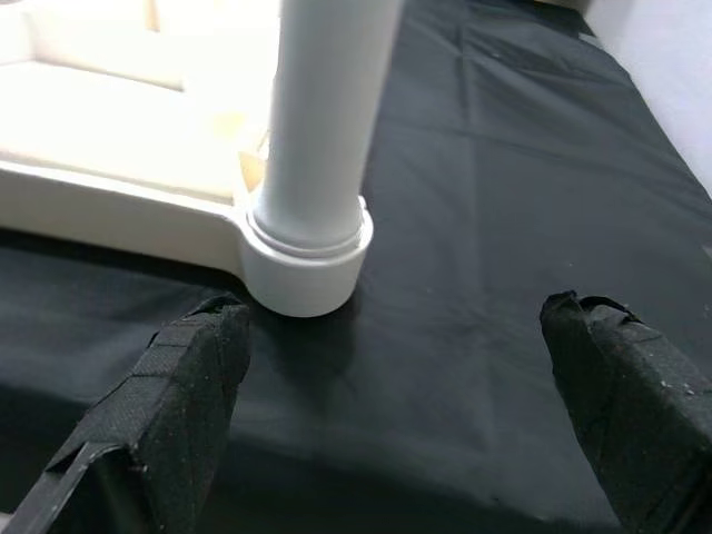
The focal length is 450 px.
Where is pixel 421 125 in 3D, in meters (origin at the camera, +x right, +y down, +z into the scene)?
(0.053, -0.111, 0.363)

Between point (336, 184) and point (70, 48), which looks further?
point (70, 48)

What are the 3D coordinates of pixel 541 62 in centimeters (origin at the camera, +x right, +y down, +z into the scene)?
(22.9, -24.7, 55.7)

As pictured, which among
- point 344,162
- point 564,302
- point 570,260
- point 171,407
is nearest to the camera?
point 171,407

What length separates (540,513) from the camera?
0.16 meters

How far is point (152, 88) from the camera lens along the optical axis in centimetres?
31.5

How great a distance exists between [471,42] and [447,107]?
0.687 ft

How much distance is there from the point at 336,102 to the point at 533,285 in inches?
6.51

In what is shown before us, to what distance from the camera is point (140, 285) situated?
0.634ft

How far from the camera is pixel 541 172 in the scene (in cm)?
35.0

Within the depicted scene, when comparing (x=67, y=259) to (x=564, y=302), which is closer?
(x=564, y=302)

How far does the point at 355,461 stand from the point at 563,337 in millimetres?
100

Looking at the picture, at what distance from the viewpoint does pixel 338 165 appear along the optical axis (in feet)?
0.49

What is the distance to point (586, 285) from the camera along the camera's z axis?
0.850 ft

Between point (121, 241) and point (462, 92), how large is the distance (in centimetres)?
34.8

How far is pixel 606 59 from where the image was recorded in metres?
0.63

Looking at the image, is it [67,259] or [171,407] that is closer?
[171,407]

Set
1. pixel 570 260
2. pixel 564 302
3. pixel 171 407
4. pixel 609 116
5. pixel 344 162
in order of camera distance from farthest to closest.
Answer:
pixel 609 116 > pixel 570 260 > pixel 344 162 > pixel 564 302 > pixel 171 407

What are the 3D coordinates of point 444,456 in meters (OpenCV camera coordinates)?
(0.033, 0.073, 0.170)

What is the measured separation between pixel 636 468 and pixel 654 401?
1.2cm

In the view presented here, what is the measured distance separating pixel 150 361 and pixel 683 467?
7.8cm

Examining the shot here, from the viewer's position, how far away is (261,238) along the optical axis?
173 mm

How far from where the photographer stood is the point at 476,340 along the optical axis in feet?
0.69
